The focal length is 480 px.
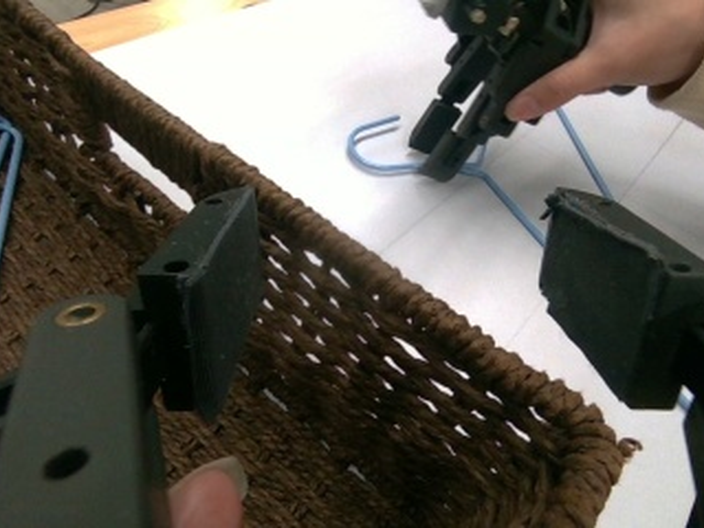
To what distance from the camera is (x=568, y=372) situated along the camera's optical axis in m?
0.253

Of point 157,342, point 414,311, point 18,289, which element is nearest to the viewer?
point 157,342

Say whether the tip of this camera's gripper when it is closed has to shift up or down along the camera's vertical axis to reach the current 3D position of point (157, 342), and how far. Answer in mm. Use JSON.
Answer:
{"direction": "down", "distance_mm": 18}

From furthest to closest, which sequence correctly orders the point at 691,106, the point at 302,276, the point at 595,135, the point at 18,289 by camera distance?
the point at 595,135
the point at 691,106
the point at 18,289
the point at 302,276

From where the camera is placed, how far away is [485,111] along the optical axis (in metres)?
0.281

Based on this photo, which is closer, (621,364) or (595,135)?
(621,364)

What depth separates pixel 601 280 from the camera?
0.091 meters

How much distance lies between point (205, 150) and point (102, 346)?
109 millimetres

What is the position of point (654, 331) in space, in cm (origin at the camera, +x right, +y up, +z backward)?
(5.1, -1.1, -7.9)

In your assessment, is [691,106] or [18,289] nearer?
[18,289]

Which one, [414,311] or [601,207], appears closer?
[601,207]

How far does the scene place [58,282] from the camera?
0.817 ft

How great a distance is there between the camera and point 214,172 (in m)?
0.165

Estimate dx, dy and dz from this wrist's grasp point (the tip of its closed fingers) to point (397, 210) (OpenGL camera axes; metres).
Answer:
(0.021, 0.031, -0.211)

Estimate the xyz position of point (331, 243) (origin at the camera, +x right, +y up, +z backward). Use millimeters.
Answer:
(-6, 6, -141)

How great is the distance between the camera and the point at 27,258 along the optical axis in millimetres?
256

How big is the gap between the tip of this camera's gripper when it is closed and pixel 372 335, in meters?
0.047

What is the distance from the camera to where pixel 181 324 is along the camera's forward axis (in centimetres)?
7.9

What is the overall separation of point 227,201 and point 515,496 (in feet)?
0.345

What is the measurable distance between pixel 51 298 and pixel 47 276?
0.048 feet

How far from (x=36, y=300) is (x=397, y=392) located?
0.638ft

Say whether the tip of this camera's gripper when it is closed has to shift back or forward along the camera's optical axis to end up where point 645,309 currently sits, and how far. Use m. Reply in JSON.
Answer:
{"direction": "back", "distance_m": 0.029}

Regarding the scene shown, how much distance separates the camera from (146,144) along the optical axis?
187 millimetres

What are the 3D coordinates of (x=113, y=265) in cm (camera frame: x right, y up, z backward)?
(-12.7, -0.1, -26.0)

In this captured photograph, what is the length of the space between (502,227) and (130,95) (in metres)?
0.233

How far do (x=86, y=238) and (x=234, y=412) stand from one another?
0.441ft

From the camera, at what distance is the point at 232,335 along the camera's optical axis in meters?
0.095
